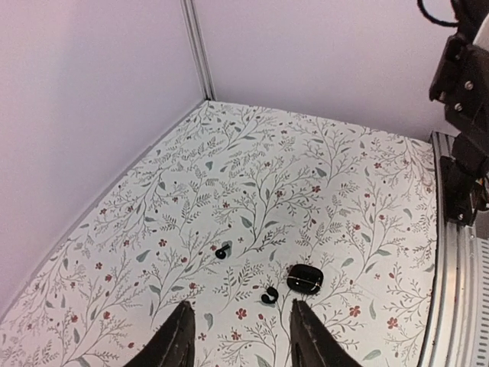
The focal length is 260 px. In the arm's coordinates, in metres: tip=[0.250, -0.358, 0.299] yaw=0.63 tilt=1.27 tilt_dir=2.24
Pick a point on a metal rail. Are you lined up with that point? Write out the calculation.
Metal rail: at (451, 275)
Where the gripper would land if lowered straight down: below the image
Error right in the image: about 0.319 m
Error up in the image: about 0.094 m
Image right, in the arm's axes = (cos(yaw), sin(yaw)) = (cos(0.63), sin(0.63)) = (0.808, 0.589)
Image up, in the arm's axes = (-sin(yaw), cos(yaw)) = (-0.589, 0.808)
Move = error right * image right + error up * image up = 0.319 * (0.808, 0.589) + 0.094 * (-0.589, 0.808) = (0.202, 0.264) m
Goal = tip + move = (0.250, -0.358) + (0.202, 0.264) = (0.452, -0.094) m
Distance to move = sqrt(0.202^2 + 0.264^2) = 0.332 m
Lined up (within 0.02 m)? 0.332 >= 0.02, so no
